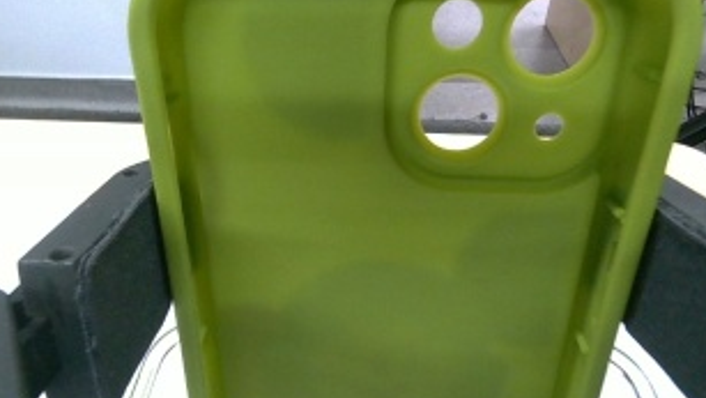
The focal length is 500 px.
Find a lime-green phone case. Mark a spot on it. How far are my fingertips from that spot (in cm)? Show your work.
Where the fingertips would meet: at (378, 189), depth ~ 11.2 cm
Lime-green phone case: at (403, 272), depth ~ 8.9 cm
Forward = object depth - fingertip depth = 8.9 - 11.2 = -2.3 cm
Right of the fingertips ~ 0.3 cm
Down from the fingertips ~ 1.3 cm
Straight-line distance = sqrt(forward**2 + right**2 + down**2) = sqrt((-2.3)**2 + 0.3**2 + 1.3**2) = 2.7 cm
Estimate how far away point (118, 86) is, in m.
1.450
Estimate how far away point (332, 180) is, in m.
0.085
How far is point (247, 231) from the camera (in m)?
0.087
